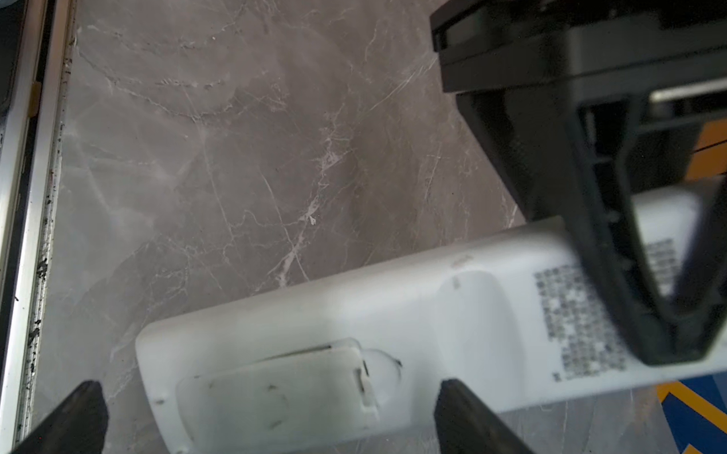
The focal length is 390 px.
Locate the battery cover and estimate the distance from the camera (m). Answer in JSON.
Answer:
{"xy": [276, 397], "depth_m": 0.119}

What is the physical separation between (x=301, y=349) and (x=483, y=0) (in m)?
0.104

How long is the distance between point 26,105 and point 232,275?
0.589 feet

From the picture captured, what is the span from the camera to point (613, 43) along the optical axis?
0.268 ft

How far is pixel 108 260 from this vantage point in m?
0.223

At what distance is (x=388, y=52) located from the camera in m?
0.487

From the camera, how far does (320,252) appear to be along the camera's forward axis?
1.094 ft

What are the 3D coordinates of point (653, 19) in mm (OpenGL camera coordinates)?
(52, 37, -81)

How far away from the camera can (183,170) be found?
0.270 meters

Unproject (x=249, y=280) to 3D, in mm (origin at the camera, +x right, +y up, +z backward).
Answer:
(-87, -37, -283)

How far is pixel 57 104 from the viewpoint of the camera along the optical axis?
0.731ft

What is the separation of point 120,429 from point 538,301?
223mm

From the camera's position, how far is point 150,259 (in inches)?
9.45

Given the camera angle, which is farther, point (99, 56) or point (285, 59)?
point (285, 59)

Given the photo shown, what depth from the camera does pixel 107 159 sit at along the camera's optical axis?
0.774 feet

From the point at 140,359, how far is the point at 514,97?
0.424ft

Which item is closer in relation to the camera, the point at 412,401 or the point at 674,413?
the point at 412,401

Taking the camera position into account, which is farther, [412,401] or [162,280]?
[162,280]
